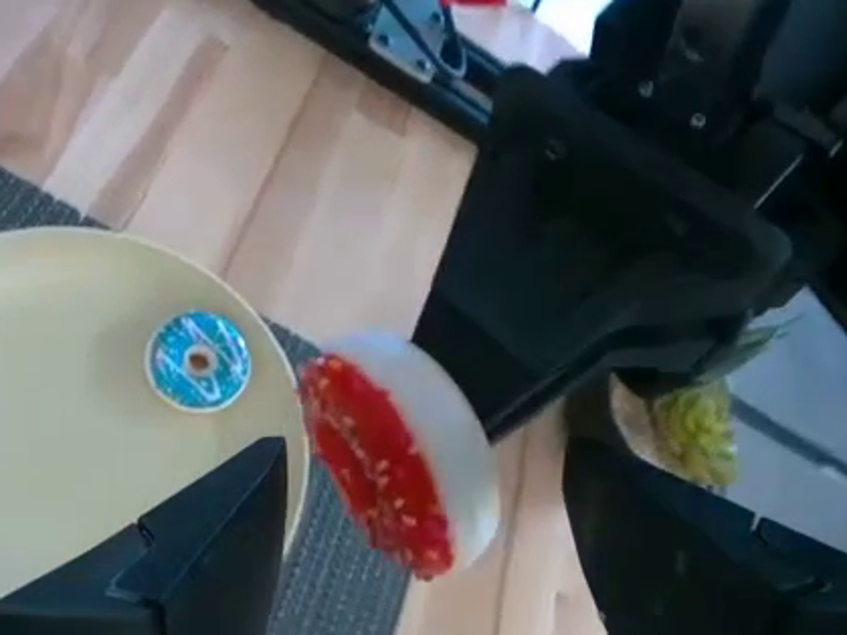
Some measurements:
1. Considering only the red mini donut @ (379, 482) and the blue mini donut @ (201, 360), is the red mini donut @ (379, 482) in the background or the foreground?
the foreground
2. If the blue mini donut @ (201, 360) and the red mini donut @ (379, 482) traded places in a tray, with the red mini donut @ (379, 482) moving to where the blue mini donut @ (201, 360) is, which way in the image would the red mini donut @ (379, 482) move, right or left?
left
3. From the camera's angle, does the blue mini donut @ (201, 360) head right if it's pushed at the red mini donut @ (379, 482)?
yes
4. If a lamp at the camera lit two equally pale objects, which would get less light, the red mini donut @ (379, 482) or the blue mini donut @ (201, 360)?
the blue mini donut
